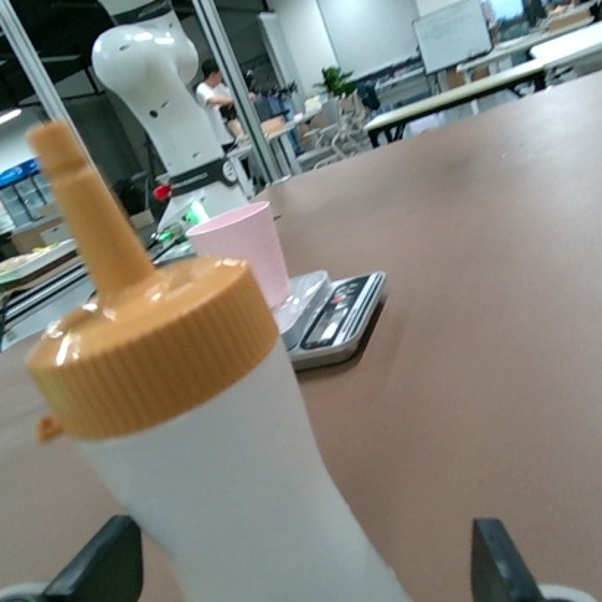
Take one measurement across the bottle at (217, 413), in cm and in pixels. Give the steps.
True size ≈ 4.5 cm
Endpoints: (98, 475), (293, 375)
Apparent size = √((293 − 98)² + (475 − 375)²) = 219 px
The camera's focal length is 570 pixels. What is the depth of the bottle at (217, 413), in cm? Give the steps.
Depth = focal length × true size / apparent size = 570 × 4.5 / 219 = 11.7 cm
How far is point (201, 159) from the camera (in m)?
1.028
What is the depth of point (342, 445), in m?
0.338
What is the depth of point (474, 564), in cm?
14.4
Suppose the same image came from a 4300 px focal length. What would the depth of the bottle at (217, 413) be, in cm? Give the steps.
Depth = focal length × true size / apparent size = 4300 × 4.5 / 219 = 88.4 cm
